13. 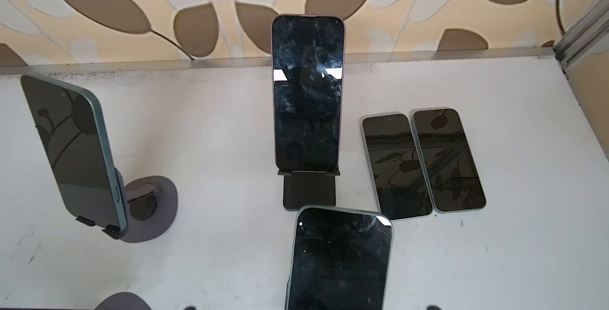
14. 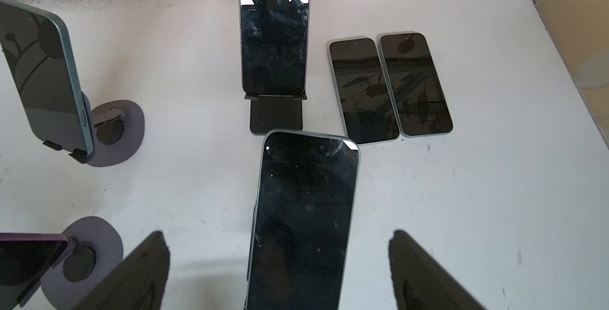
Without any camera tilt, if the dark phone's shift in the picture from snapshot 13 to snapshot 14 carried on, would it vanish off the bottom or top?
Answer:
top
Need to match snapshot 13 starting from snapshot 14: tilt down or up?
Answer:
up
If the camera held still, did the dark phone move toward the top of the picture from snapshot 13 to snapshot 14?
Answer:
yes
